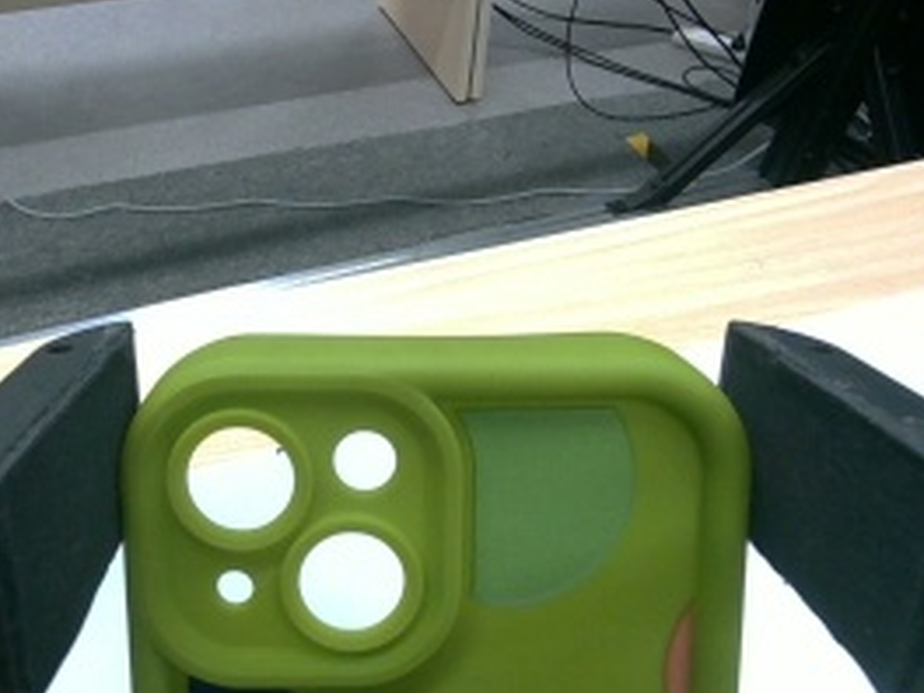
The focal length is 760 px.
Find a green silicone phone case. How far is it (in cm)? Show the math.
Pixel: (432, 512)
Opposite edges: (127, 532), (743, 532)
Size in pixels = 743 − 127 = 616 px
Real size ≈ 7.2 cm
Distance from the camera = focal length × real size ÷ size in pixels = 760 × 7.2 ÷ 616 = 8.9 cm
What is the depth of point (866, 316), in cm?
30.6
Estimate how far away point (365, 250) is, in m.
1.351
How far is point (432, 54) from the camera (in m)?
1.754
